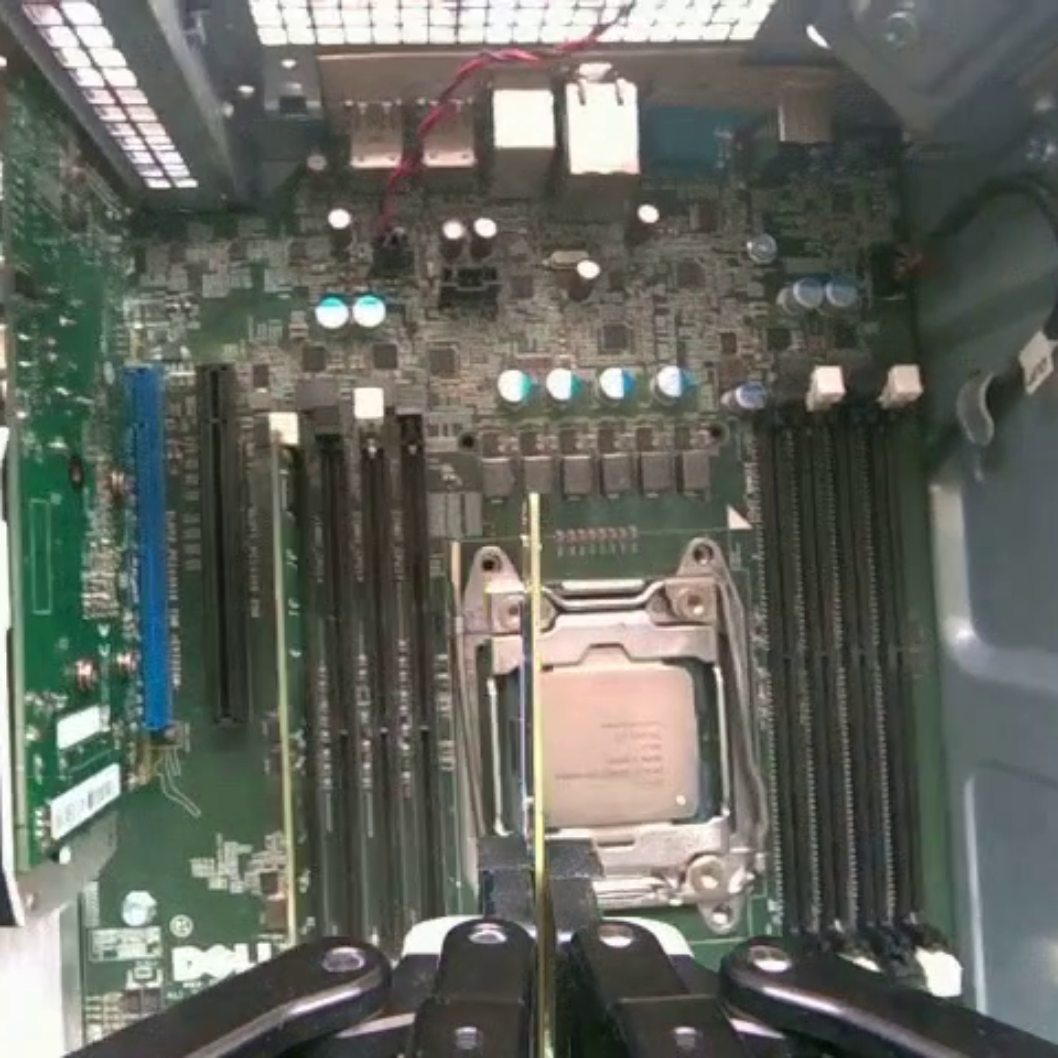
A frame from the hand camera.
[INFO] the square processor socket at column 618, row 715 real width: 3.9 cm.
